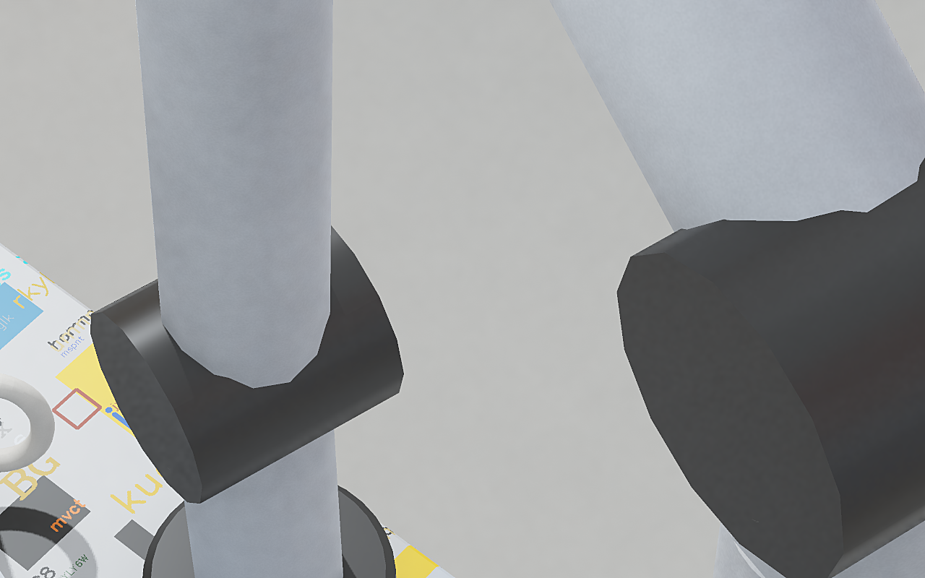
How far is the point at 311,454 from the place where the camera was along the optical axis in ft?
3.66

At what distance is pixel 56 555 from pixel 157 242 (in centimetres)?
29.5

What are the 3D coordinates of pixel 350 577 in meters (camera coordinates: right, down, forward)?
(-0.045, 0.116, 1.223)

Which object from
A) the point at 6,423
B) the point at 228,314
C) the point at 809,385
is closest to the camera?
the point at 809,385

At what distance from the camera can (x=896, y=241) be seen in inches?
24.03

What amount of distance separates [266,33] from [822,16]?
0.30 meters

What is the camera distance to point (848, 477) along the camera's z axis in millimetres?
601

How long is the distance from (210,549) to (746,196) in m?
0.58

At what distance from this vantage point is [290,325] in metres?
1.03

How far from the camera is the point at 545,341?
7.473 ft

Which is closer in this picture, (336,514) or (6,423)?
(336,514)

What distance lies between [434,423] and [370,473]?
63 mm

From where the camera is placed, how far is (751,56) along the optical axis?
61.5 cm

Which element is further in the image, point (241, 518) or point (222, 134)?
point (241, 518)

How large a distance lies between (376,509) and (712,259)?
159.4 centimetres

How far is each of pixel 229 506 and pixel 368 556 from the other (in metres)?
0.12

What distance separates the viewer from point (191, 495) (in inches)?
42.68

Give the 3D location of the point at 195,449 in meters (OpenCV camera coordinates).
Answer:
(-0.092, 0.056, 1.052)

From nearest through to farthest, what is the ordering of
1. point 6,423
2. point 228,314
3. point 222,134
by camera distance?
1. point 222,134
2. point 228,314
3. point 6,423

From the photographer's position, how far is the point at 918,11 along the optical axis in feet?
8.09

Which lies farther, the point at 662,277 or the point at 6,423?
the point at 6,423

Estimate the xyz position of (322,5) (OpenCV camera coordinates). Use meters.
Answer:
(-0.041, -0.084, 0.902)

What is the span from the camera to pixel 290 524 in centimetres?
114.2
